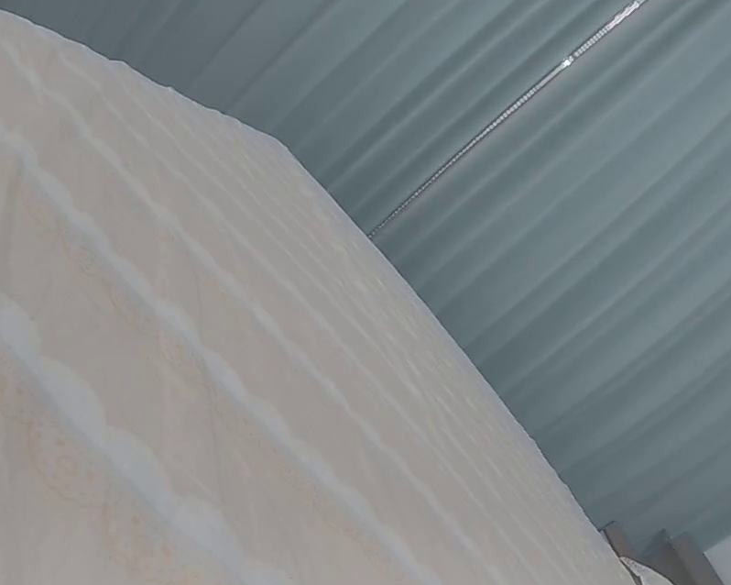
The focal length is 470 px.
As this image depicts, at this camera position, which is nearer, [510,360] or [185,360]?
[185,360]

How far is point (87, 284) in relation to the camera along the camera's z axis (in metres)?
0.16

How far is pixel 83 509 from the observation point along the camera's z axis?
92 millimetres

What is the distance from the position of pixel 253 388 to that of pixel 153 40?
1.53 m

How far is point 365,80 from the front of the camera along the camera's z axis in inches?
51.45

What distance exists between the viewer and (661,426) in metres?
1.42

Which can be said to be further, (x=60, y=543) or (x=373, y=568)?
(x=373, y=568)

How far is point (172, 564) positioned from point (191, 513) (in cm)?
1.9

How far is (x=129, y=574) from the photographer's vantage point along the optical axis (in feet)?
0.29

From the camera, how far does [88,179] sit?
217 millimetres

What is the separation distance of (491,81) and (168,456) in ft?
4.52

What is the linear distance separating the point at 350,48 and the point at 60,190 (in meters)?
1.28

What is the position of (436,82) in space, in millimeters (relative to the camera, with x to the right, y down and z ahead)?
(203, -572, 1297)

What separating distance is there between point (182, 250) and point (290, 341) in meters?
0.08

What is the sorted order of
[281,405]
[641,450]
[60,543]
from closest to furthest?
[60,543] → [281,405] → [641,450]

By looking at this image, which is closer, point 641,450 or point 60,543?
point 60,543

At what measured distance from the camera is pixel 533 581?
35.2 cm

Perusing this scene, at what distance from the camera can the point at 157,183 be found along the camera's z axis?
0.942 feet

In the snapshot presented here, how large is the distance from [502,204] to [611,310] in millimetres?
445

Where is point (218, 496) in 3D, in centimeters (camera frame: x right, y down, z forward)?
(-4.5, 6.3, 13.4)

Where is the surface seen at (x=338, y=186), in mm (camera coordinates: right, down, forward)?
(-71, -298, 1350)

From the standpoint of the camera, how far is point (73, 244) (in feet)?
0.55

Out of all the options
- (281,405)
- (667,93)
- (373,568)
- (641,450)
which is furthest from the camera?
(641,450)
